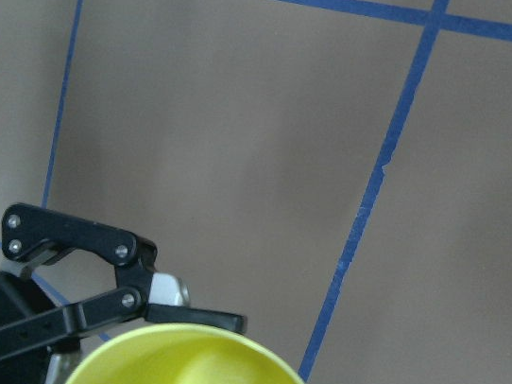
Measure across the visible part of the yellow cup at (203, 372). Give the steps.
Actual size ~ 7.9 cm
Endpoints: (74, 372), (294, 372)
Size in the image = 294 - 74 = 220 px
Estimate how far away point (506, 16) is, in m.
0.27
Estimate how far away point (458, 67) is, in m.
0.29
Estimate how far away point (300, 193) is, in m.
0.36
